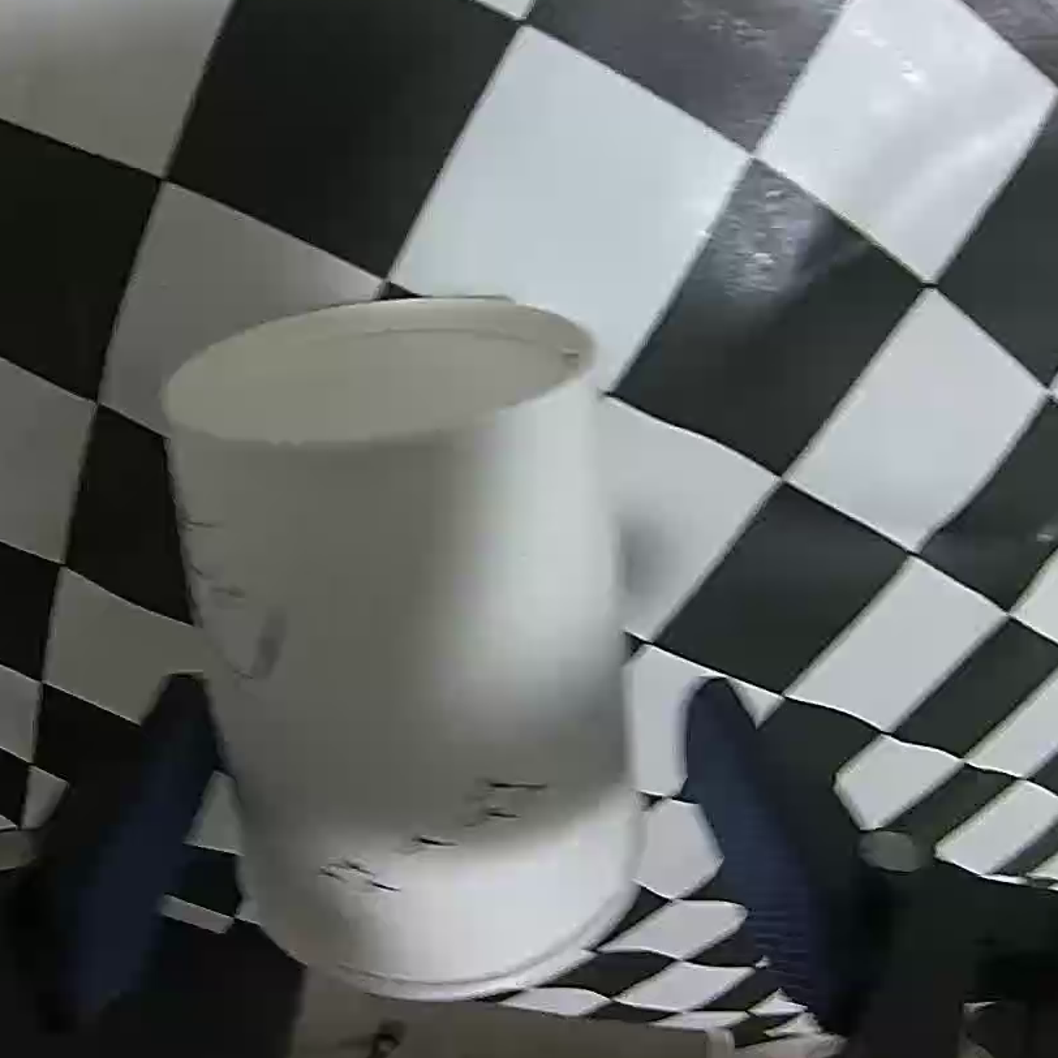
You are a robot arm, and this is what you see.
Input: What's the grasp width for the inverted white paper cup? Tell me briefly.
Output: Approximately 2 inches.
